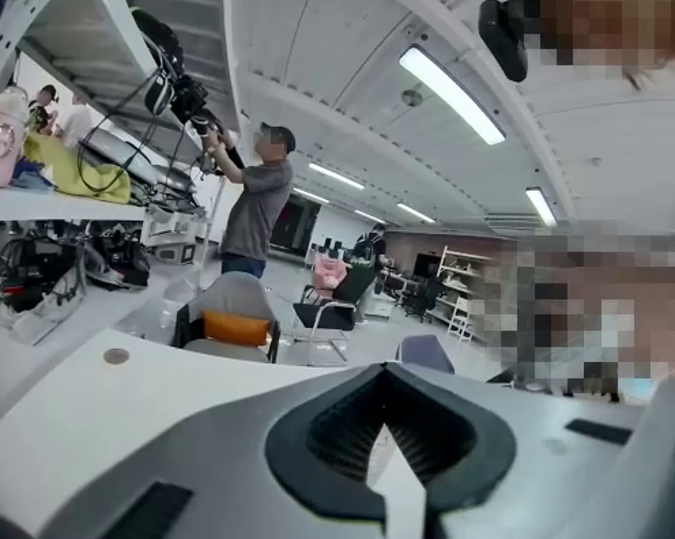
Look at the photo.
Along the viewing direction, how far away is the point at x=244, y=149? Answer: 4.23 metres.
Could you estimate how far the point at x=388, y=308 is from the camera? Answer: 3.97 metres.
What's the camera depth reading for the point at x=389, y=226? Answer: 5.51 metres.
how much farther is the point at x=558, y=213 compared to the point at x=310, y=324 Answer: 0.52 metres.
